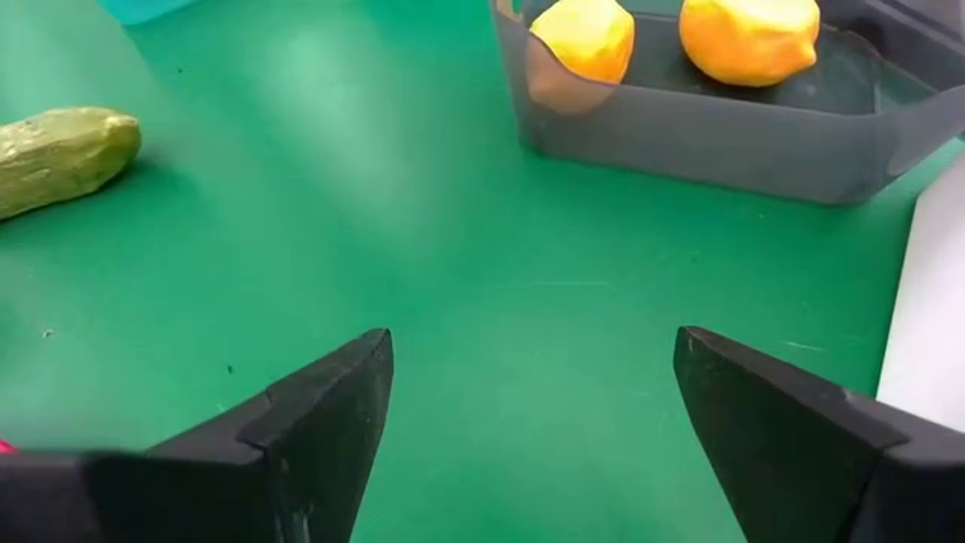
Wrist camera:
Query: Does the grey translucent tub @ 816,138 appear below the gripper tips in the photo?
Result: no
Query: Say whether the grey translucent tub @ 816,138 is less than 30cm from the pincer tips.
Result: yes
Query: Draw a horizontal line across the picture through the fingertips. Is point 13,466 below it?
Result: yes
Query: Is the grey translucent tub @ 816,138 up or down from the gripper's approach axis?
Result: up
